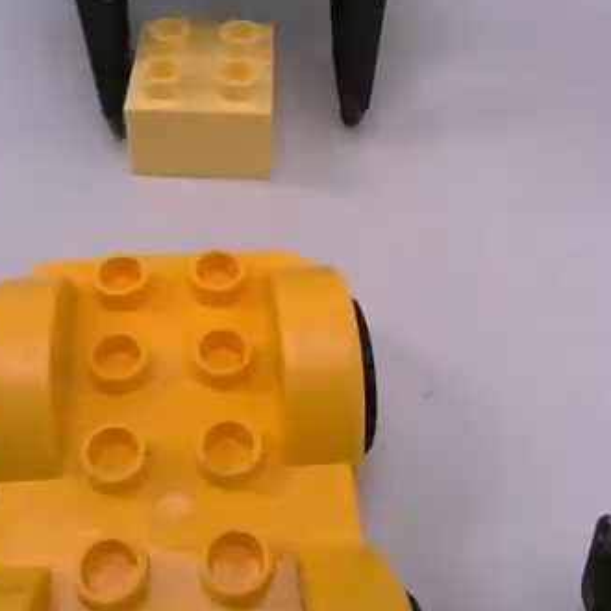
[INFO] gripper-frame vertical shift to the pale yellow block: 33 mm up
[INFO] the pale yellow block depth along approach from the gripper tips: 92 mm
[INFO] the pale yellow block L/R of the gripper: left
